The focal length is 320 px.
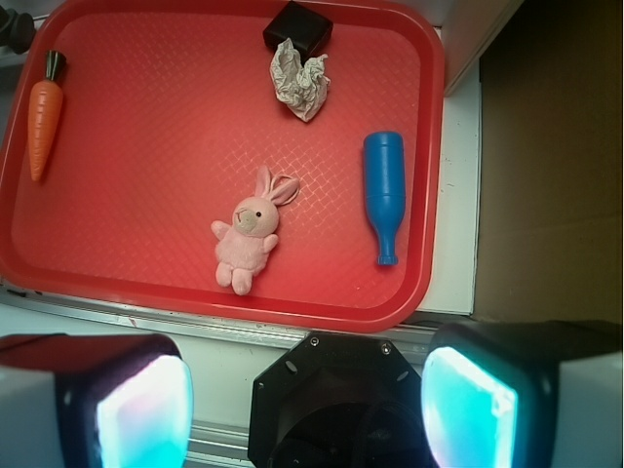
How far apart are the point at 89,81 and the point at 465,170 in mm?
371

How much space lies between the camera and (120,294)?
0.897 ft

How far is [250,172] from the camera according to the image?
28.8 cm

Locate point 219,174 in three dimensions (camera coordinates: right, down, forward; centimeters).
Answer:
(-6.9, -5.8, 28.8)

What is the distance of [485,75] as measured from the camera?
11.22 inches

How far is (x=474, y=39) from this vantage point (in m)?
0.234

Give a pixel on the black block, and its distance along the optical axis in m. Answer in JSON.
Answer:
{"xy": [297, 27], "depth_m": 0.277}

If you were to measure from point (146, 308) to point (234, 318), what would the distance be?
0.264 feet

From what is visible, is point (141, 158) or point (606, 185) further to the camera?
point (141, 158)

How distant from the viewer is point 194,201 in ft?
0.940

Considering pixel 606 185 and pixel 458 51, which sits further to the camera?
pixel 458 51

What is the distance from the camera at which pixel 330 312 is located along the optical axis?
0.888ft

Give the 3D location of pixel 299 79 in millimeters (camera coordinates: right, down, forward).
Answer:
(3, -134, 268)

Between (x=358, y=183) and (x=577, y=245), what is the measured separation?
0.164 m

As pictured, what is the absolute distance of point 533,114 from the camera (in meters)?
0.214

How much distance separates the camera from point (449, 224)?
282mm

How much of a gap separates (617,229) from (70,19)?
0.484m
